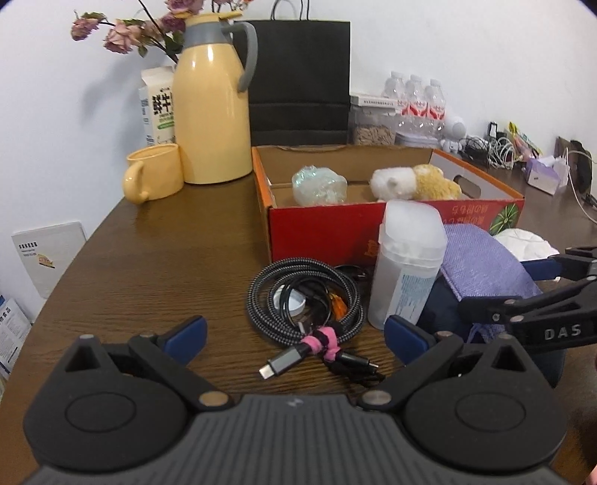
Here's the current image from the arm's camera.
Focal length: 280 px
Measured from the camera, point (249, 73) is 376 millimeters away.
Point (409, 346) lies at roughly 110 millimeters from the camera.
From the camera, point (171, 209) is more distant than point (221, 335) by 184 millimeters.
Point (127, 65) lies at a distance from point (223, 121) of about 414 millimeters.
